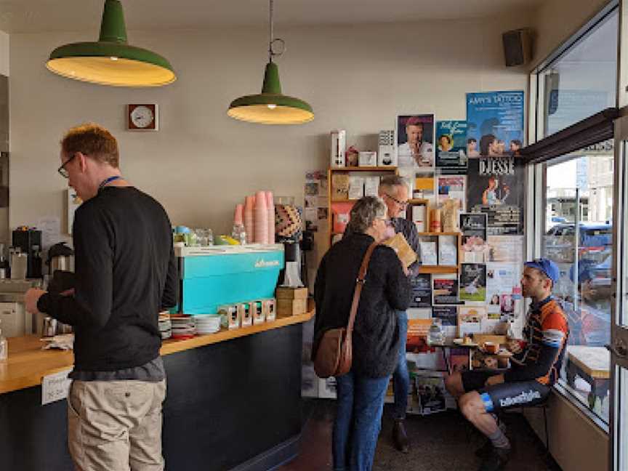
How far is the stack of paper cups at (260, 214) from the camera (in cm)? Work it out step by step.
Edge pixels: (261, 191), (260, 244)
Real size ≈ 39.9 cm
Size in pixels = √((261 − 260)² + (244 − 191)²) = 53 px
Focal length ≈ 600 px
Depth = focal length × real size ÷ size in pixels = 600 × 39.9 ÷ 53 = 451.7 cm
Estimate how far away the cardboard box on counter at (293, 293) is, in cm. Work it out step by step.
Edge pixels: (275, 293), (308, 293)
Real size ≈ 22.3 cm
Size in pixels = 308 − 275 = 33 px
Depth = focal length × real size ÷ size in pixels = 600 × 22.3 ÷ 33 = 405.5 cm
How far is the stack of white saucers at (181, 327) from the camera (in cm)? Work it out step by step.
Edge pixels: (171, 327), (195, 327)
Real size ≈ 13.3 cm
Size in pixels = 195 − 171 = 24 px
Depth = focal length × real size ÷ size in pixels = 600 × 13.3 ÷ 24 = 332.5 cm
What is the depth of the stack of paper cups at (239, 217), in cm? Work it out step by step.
Edge pixels: (239, 203), (239, 227)
Real size ≈ 18.8 cm
Size in pixels = 227 − 203 = 24 px
Depth = focal length × real size ÷ size in pixels = 600 × 18.8 ÷ 24 = 470.0 cm
